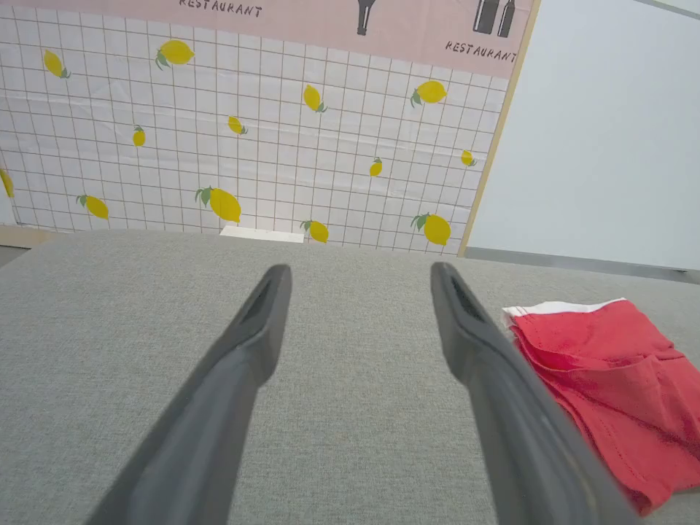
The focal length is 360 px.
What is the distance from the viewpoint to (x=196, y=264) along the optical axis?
1.274 ft

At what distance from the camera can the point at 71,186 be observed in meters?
0.893

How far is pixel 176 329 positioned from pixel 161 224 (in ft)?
2.509

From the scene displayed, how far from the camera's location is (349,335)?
1.018 feet

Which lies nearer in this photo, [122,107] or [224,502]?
[224,502]

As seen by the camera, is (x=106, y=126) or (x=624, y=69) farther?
(x=624, y=69)

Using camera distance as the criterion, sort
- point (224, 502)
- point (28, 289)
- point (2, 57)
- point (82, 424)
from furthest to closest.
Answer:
1. point (2, 57)
2. point (28, 289)
3. point (82, 424)
4. point (224, 502)

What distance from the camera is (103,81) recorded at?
77.3 cm

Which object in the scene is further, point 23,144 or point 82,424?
point 23,144

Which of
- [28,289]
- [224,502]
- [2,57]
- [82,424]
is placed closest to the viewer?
[224,502]

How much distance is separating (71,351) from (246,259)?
0.614ft

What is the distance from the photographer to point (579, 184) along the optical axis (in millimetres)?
1105

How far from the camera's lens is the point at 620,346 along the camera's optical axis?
10.92 inches

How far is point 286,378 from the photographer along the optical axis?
0.264m

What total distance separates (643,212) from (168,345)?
1.460 m

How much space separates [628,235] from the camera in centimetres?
121.3

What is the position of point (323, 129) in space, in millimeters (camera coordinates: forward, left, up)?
(854, 65, 327)

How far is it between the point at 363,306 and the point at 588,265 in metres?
1.239

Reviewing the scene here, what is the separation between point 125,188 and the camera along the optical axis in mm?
904

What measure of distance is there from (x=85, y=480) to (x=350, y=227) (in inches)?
33.07

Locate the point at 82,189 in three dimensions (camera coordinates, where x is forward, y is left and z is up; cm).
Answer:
(90.1, 70.2, 19.1)

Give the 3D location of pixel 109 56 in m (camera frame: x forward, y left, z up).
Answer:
(0.748, 0.537, 0.460)

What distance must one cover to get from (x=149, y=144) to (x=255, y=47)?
0.353 m
